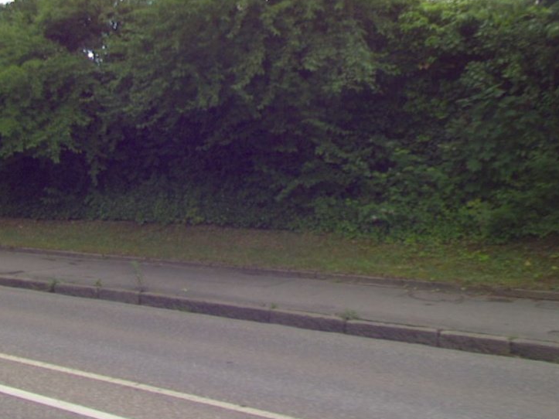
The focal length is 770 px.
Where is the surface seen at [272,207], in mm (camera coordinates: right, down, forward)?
(-161, -40, 14489)

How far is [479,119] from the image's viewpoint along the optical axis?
12424 millimetres

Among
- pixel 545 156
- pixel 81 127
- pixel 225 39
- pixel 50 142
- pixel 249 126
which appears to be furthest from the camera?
pixel 81 127

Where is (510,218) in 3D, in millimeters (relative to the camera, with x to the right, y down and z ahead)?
(3317, 107, 12115)

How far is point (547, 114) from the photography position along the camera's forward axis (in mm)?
12026

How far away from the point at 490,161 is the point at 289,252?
335cm

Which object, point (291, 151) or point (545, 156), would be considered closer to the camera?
point (545, 156)

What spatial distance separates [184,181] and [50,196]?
135 inches

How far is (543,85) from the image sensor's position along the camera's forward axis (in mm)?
12151

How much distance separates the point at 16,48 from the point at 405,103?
26.8ft

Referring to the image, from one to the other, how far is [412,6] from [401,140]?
2239 millimetres

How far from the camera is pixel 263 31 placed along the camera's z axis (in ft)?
39.4

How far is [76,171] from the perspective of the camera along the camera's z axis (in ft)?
57.9

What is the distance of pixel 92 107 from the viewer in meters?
16.2

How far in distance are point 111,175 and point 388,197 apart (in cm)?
682

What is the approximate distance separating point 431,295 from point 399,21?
528cm

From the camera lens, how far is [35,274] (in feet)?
38.6

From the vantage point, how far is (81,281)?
11.0 meters

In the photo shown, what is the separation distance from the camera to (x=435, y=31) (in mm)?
13151

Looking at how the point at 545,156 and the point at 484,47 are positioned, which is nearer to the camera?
the point at 545,156

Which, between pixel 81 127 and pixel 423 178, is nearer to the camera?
pixel 423 178

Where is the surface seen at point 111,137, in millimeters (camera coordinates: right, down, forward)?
(-4209, -1733, 18920)

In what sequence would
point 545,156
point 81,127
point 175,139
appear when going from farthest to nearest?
1. point 175,139
2. point 81,127
3. point 545,156
